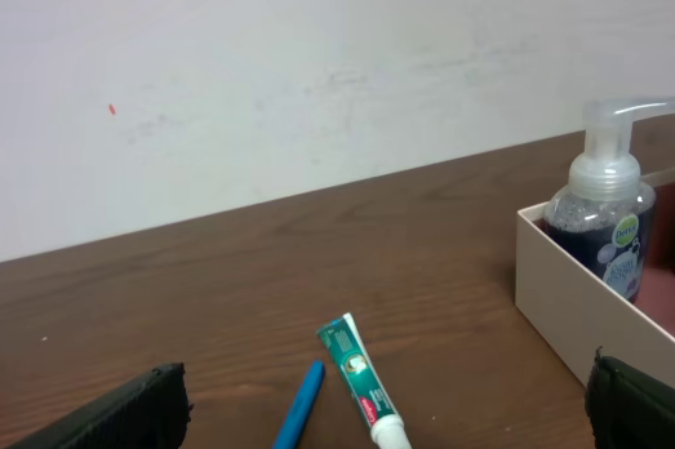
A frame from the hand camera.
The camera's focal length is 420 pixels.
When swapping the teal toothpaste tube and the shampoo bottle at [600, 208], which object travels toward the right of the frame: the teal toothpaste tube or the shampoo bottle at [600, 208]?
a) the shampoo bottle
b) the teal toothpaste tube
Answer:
b) the teal toothpaste tube
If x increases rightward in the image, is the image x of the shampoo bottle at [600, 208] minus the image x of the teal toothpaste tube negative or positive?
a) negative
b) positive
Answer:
b) positive
